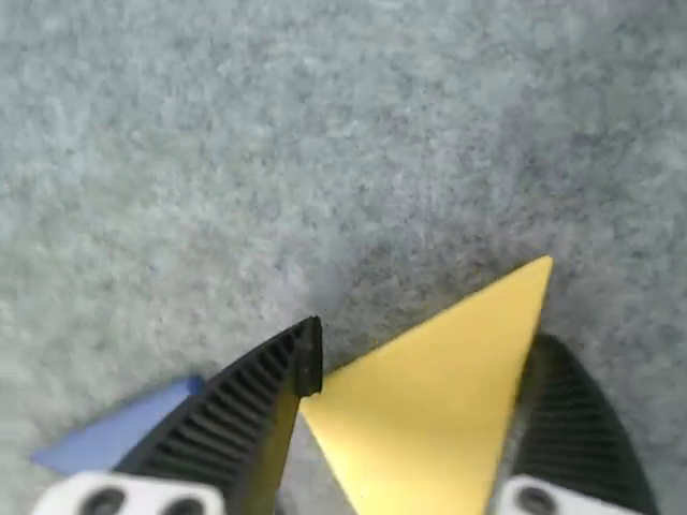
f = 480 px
the yellow triangle seen at (440, 408) camera distance - 4.3 inches
the spot at pixel (380, 439) distance to camera - 4.3 inches
range to the spot at pixel (191, 416) - 3.5 inches
